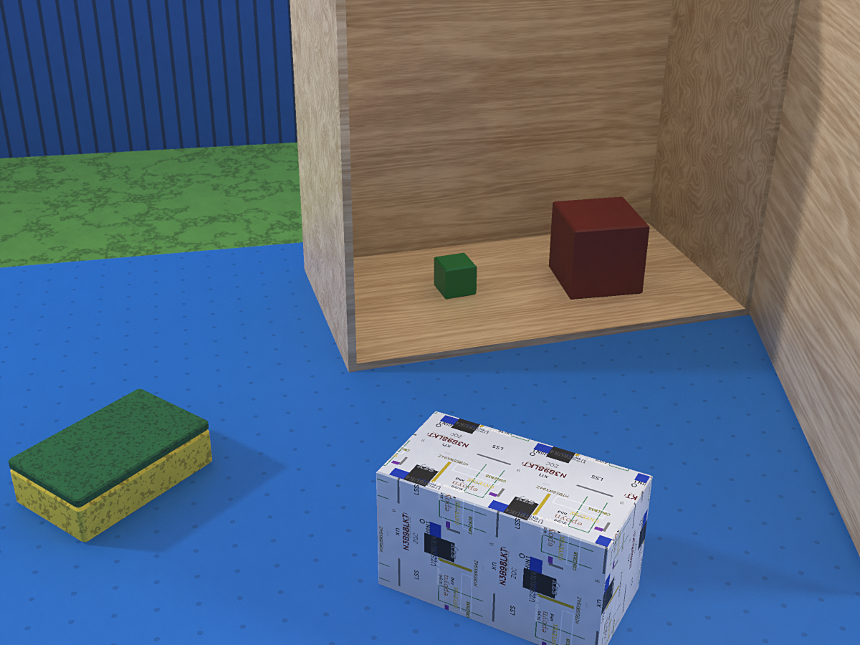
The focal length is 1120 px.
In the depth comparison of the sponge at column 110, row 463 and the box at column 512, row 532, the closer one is the box.
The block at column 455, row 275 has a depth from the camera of 880 mm.
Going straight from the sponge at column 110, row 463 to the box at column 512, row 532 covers 251 mm.
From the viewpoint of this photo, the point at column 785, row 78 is 789 mm away.
